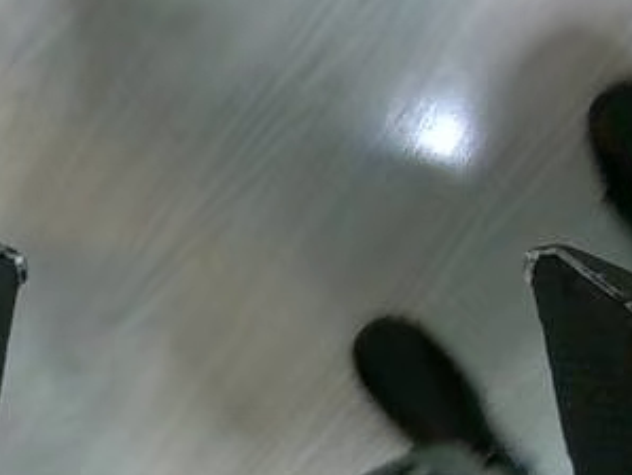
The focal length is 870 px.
the spot at pixel x=321, y=92 range from camera = 65.7 centimetres
distance from camera to the spot at pixel x=34, y=234 = 68.0 centimetres
the spot at pixel x=249, y=124 distance from viewpoint = 66.2 centimetres
3D distance between the spot at pixel x=321, y=92 and the spot at pixel x=435, y=90 = 8.6 centimetres
the spot at pixel x=94, y=109 ↔ the spot at pixel x=34, y=234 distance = 11.3 centimetres
the spot at pixel x=94, y=109 camera range = 66.4 centimetres
direct distance the spot at pixel x=130, y=272–the spot at pixel x=295, y=416 = 17.2 centimetres
the spot at pixel x=295, y=416 depth value = 69.1 centimetres
